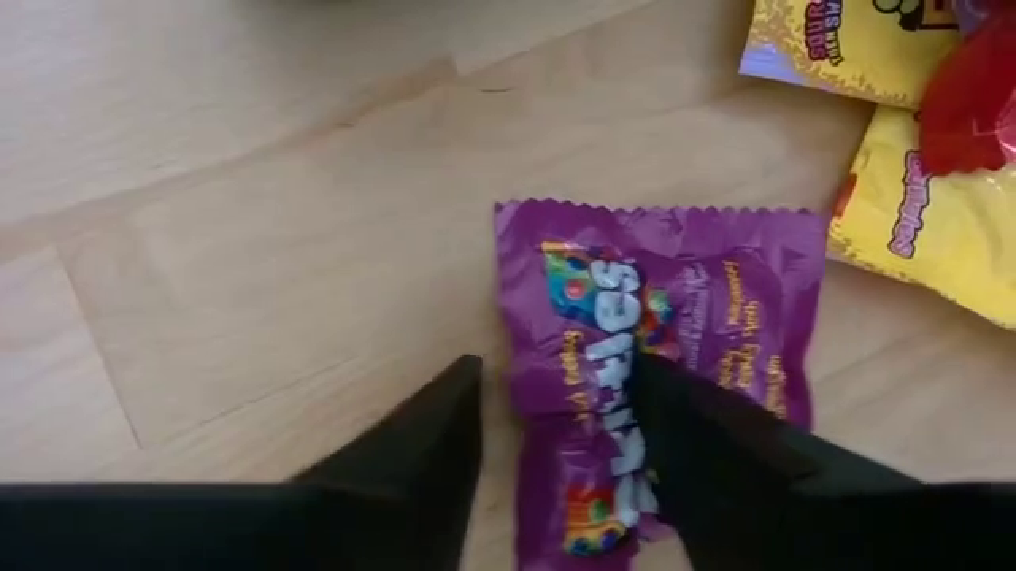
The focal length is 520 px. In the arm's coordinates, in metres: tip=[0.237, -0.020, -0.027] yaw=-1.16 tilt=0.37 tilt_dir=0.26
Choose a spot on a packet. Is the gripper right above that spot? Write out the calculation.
Packet: pixel (699, 318)
Spot straight below the gripper: (559, 380)
Gap right in the image ≈ 0.023 m
Gap up in the image ≈ 0.014 m
Image right, in the arm's axes = (cos(yaw), sin(yaw)) = (cos(-1.16), sin(-1.16)) = (0.399, -0.917)
Image up, in the arm's axes = (-sin(yaw), cos(yaw)) = (0.917, 0.399)
Move = gap right × image right + gap up × image up = 0.023 × (0.399, -0.917) + 0.014 × (0.917, 0.399) = (0.022, -0.016) m
New position = tip + move = (0.237, -0.020) + (0.022, -0.016) = (0.259, -0.036) m
Distance to move = √(0.022² + (-0.016)²) = 0.027 m
Lined up (within 0.02 m)? 0.027 ≥ 0.02, so no
